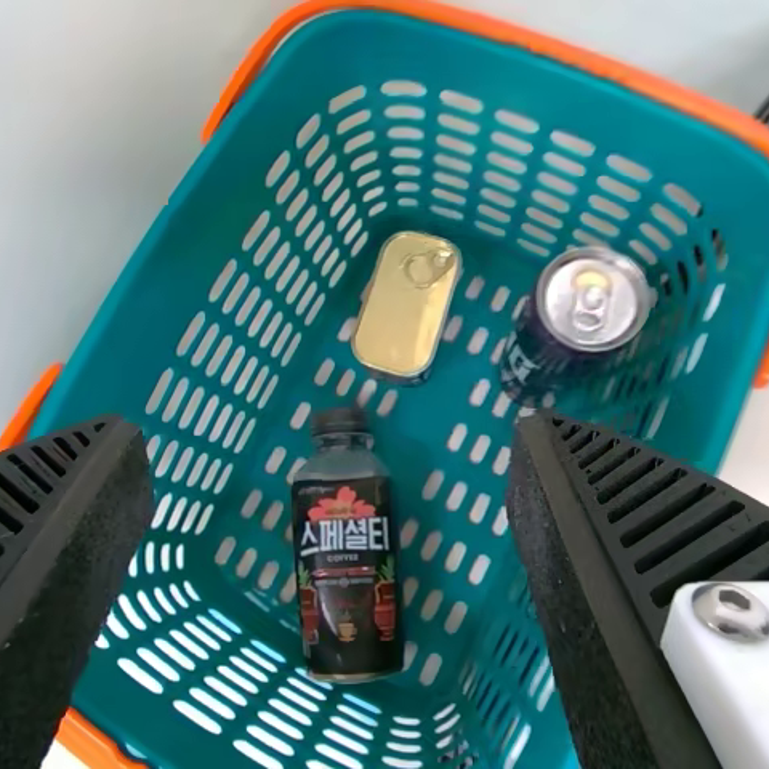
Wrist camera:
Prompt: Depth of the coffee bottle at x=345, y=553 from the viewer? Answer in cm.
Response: 36.8

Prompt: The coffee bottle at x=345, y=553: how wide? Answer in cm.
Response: 5.9

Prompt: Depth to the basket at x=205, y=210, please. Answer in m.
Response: 0.297

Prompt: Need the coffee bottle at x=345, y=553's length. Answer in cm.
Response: 15.8

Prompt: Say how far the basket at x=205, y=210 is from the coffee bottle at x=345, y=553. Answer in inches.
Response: 8.1

